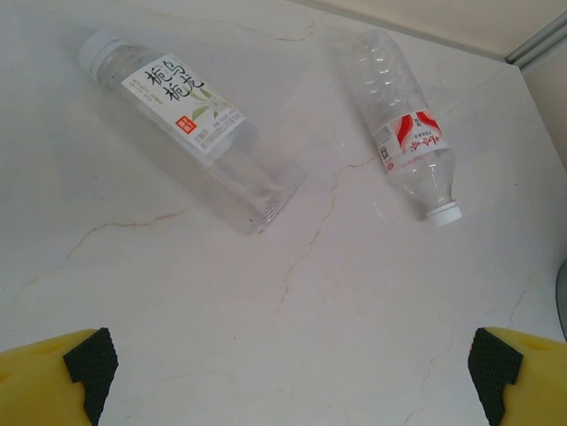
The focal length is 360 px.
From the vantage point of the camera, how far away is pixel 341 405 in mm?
292

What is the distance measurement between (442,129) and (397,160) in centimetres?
15.5

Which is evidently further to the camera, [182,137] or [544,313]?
[544,313]

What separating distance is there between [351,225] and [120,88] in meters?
0.236

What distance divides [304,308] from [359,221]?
11.1 cm

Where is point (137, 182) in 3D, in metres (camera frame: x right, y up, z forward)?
(-0.116, 0.024, 0.286)

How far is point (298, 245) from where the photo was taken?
328mm

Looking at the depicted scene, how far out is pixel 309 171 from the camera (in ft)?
1.195

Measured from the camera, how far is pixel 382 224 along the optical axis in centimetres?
38.0

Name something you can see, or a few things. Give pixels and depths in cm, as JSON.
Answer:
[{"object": "red-and-white label", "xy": [408, 143], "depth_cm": 36.7}, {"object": "white label", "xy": [196, 120], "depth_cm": 27.0}]

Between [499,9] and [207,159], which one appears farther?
[499,9]

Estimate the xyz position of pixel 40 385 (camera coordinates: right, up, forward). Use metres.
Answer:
(-0.047, -0.033, 0.069)

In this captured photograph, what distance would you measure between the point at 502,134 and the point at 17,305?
24.67 inches

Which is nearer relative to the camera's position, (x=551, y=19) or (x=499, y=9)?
(x=499, y=9)

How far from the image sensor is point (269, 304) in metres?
0.297

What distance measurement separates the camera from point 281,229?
0.327m

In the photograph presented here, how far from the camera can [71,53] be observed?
0.986 feet

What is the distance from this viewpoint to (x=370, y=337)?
326 mm
